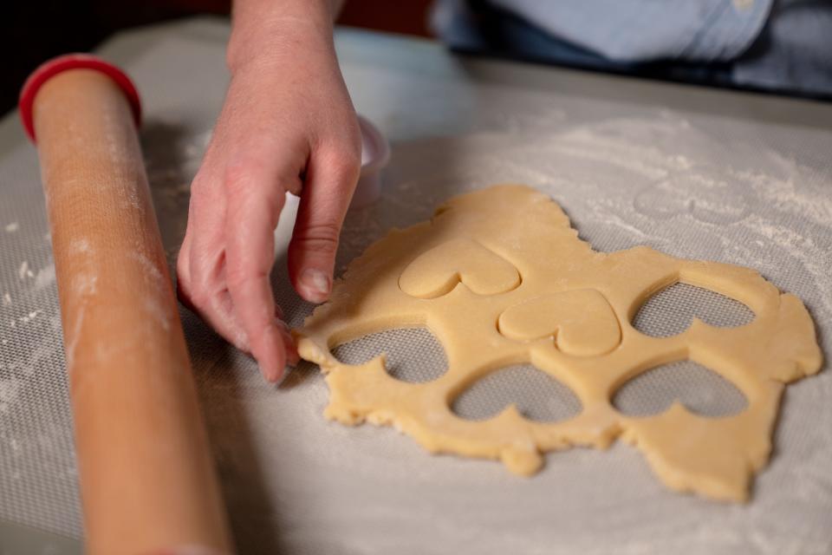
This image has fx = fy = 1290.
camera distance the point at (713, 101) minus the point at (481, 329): 19 centimetres
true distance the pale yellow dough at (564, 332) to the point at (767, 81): 30 centimetres
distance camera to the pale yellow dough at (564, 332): 59 centimetres
